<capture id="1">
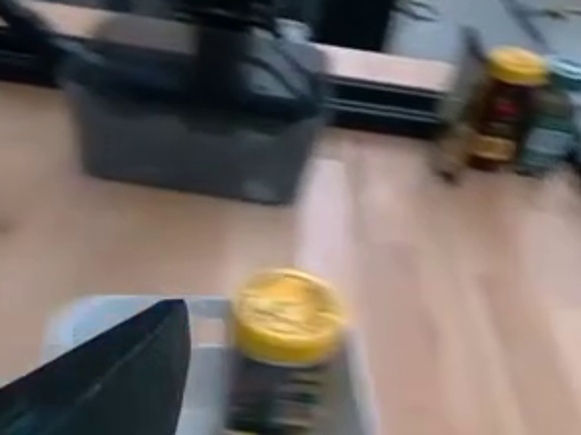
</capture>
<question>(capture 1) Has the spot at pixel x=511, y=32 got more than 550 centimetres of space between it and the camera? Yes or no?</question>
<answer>no</answer>
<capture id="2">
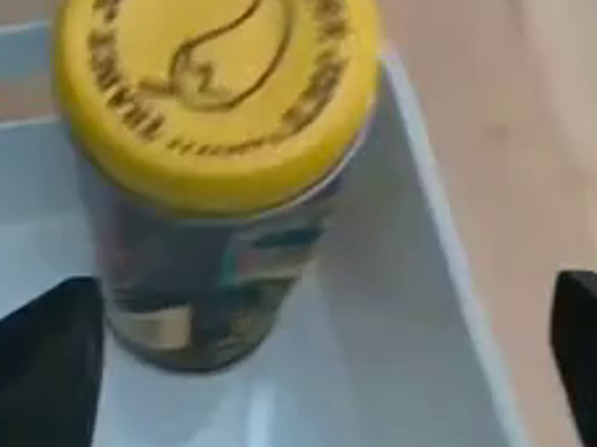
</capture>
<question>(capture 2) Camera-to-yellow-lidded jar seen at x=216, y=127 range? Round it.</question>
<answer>around 12 centimetres</answer>
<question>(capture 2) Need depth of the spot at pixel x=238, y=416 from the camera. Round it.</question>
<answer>around 22 centimetres</answer>
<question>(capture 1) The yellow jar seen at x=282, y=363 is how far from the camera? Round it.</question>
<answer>around 27 centimetres</answer>
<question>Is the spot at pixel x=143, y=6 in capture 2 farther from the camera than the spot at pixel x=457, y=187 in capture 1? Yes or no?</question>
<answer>no</answer>
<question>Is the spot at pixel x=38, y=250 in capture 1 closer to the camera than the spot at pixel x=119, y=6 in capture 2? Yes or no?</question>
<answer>no</answer>
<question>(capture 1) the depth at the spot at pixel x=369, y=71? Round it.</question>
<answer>around 74 centimetres</answer>
